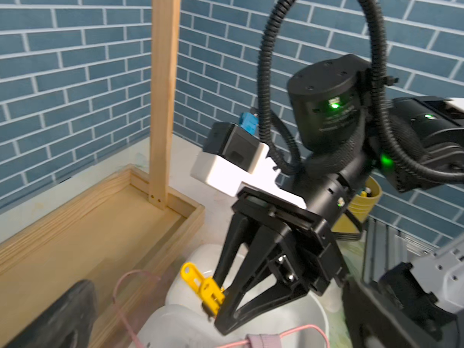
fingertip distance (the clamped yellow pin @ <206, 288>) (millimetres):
134
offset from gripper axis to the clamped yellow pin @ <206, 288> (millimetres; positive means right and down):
(-9, 112)
